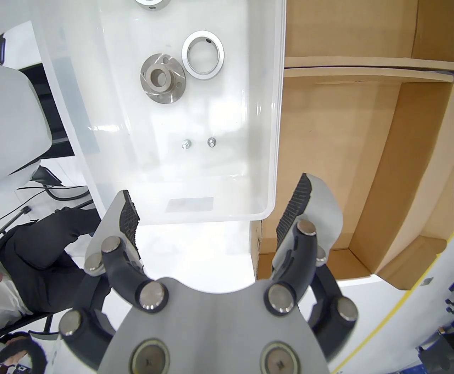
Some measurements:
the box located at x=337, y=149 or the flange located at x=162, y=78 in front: The flange
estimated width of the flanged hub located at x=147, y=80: 0.055 m
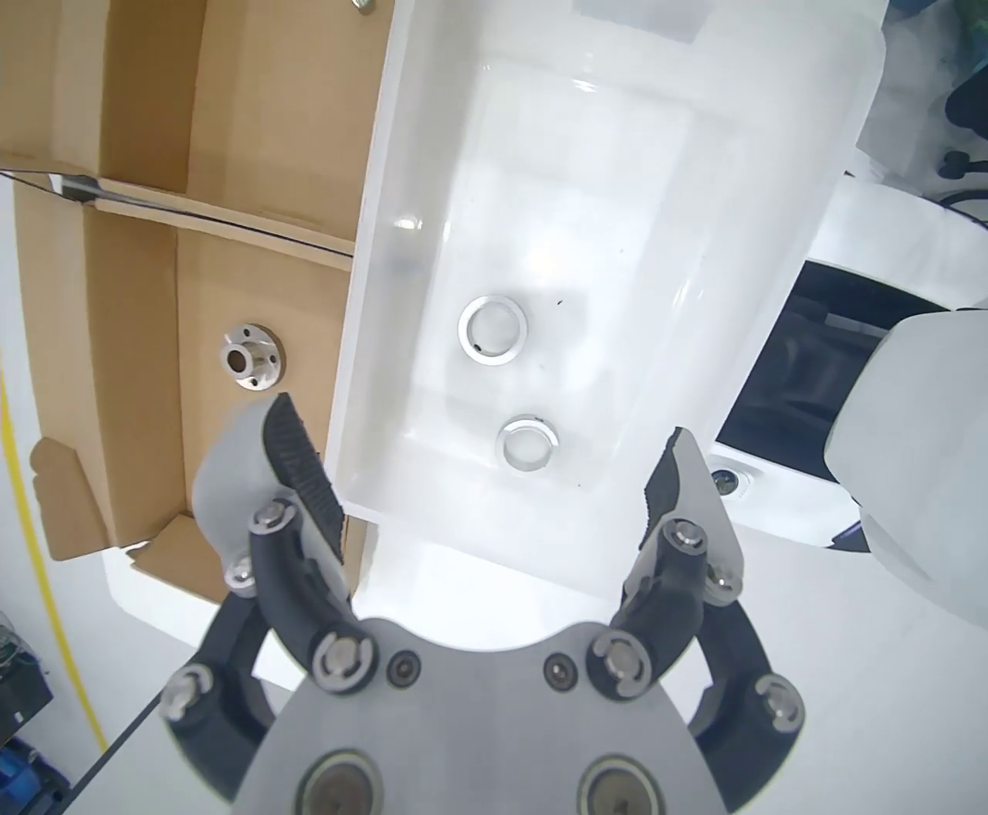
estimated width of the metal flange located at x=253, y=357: 0.057 m
